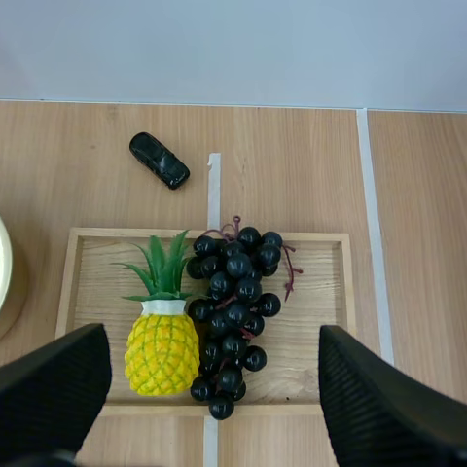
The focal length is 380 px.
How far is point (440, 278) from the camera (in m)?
0.383
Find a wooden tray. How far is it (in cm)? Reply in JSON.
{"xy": [285, 388], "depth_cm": 33.9}
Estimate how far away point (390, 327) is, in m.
0.367
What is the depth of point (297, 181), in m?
0.403
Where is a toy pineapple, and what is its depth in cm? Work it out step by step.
Position in the image: (161, 357)
Opposite edges: (159, 243), (162, 394)
Span in the image = sqrt((162 - 159)^2 + (394 - 243)^2) = 151 px
Real span: about 11.8 cm
Distance = focal length * real span / span in the image = 380 * 11.8 / 151 = 29.7 cm
